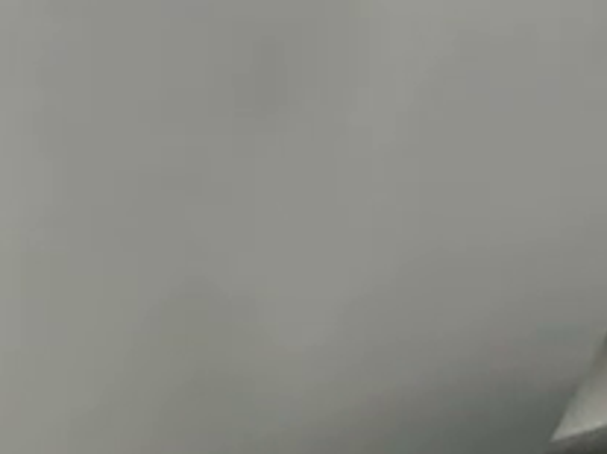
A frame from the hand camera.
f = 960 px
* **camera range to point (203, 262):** 0.41 m
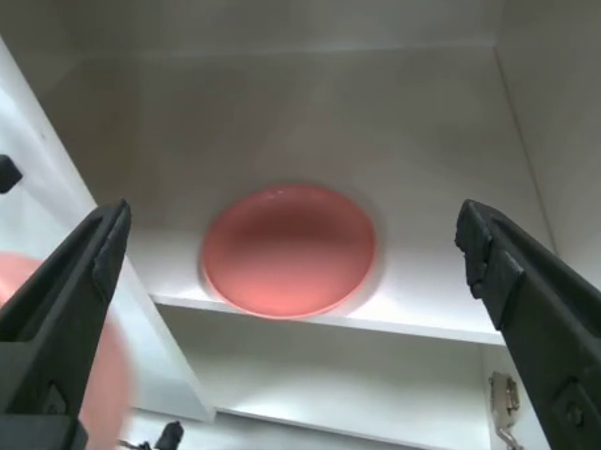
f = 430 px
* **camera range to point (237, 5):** 0.69 m
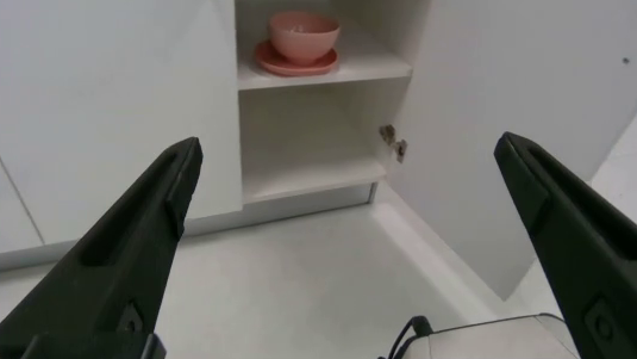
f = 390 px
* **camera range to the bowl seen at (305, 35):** 0.73 m
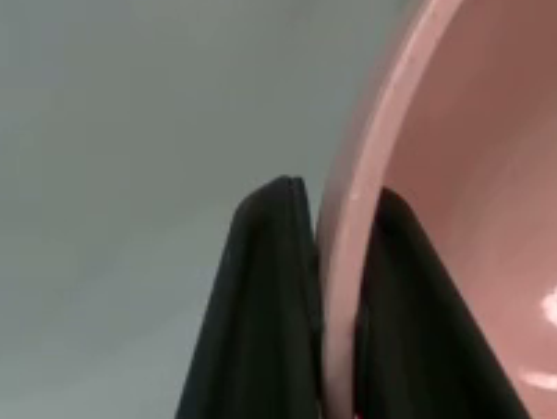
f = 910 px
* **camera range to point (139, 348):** 0.31 m
